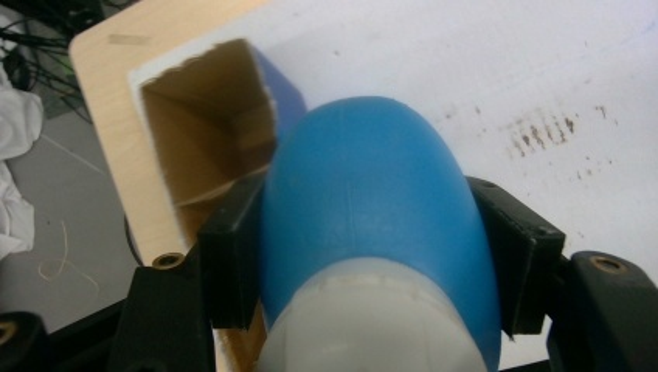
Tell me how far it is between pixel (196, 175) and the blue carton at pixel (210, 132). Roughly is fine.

7 centimeters

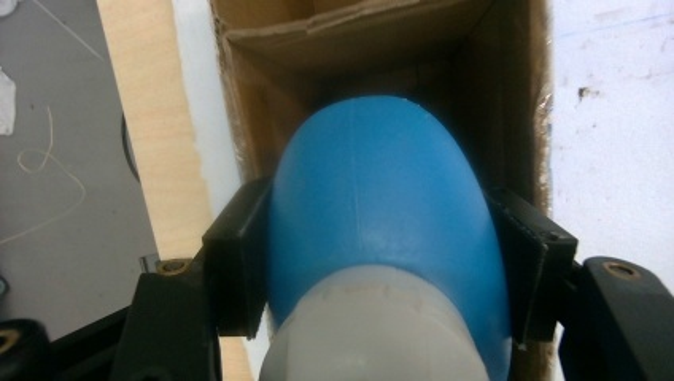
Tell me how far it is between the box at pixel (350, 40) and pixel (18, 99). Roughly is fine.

146 centimeters

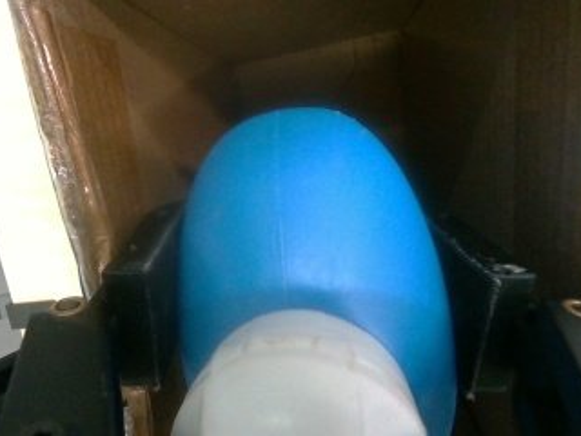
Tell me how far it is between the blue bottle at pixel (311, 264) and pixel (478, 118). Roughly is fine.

8 centimeters

